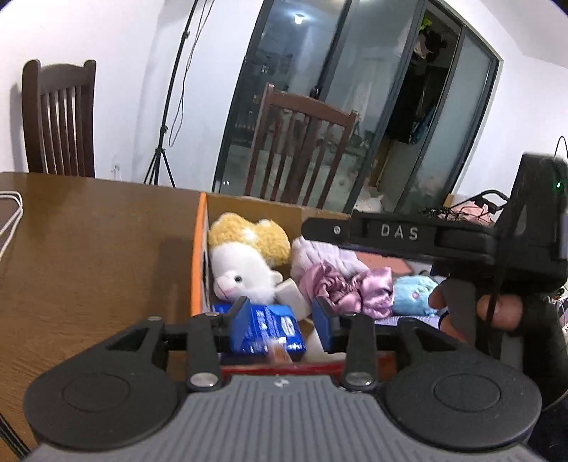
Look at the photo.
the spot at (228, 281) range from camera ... 23.6 centimetres
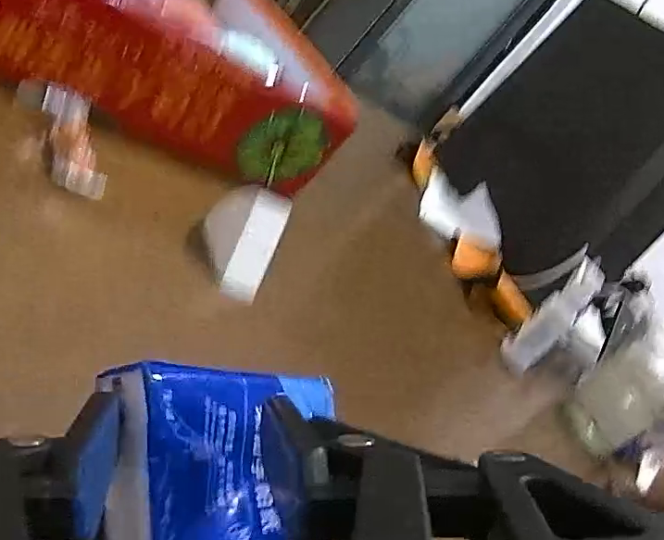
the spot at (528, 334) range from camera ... 53.5 centimetres
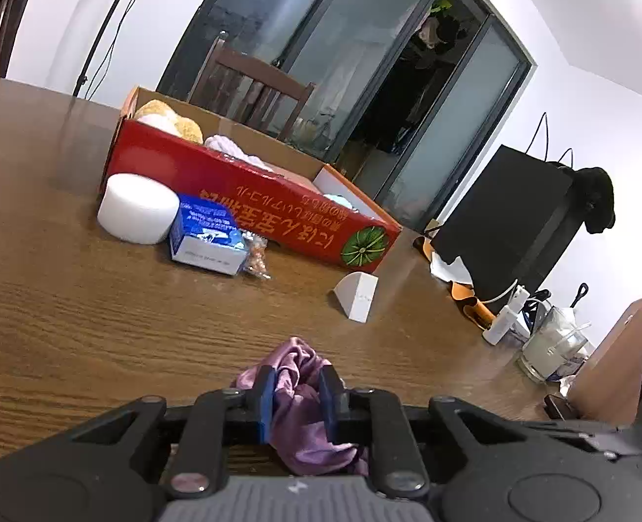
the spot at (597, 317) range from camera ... 204.6 centimetres
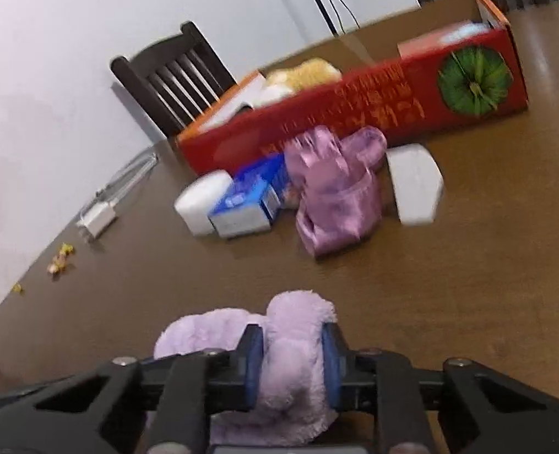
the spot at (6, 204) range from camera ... 67.3 centimetres
